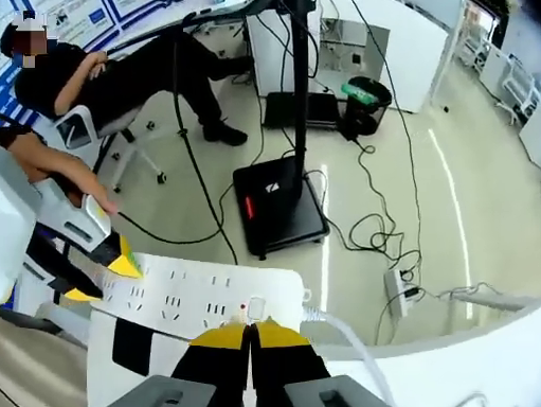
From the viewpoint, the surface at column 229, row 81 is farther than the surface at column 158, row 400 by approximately 160.1 cm.
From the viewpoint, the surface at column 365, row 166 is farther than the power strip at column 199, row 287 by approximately 95.7 cm.
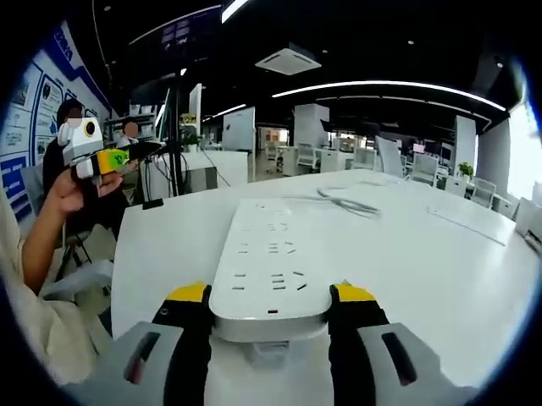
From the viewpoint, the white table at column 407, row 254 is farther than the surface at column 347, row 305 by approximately 10.6 cm.
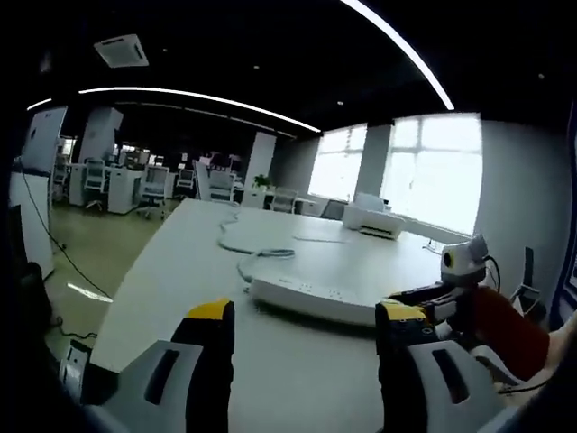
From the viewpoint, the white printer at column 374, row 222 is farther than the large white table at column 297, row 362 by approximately 105.2 cm.
